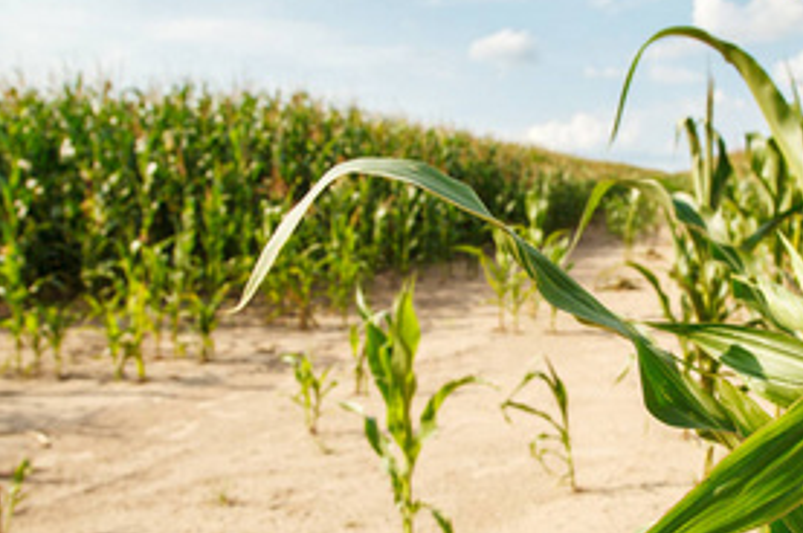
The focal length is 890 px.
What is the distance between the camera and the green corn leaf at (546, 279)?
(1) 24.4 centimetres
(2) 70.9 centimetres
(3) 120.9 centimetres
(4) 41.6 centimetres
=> 2
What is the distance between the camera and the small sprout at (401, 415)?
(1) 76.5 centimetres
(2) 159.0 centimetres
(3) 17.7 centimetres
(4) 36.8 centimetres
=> 2
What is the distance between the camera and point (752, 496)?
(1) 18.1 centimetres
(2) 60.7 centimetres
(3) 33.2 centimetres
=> 2
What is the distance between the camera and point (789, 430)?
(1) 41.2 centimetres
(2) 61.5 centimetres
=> 2
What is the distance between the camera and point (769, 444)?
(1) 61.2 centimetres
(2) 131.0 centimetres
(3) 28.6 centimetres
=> 1
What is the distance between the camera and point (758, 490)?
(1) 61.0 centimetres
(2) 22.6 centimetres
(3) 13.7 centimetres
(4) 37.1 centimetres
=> 1
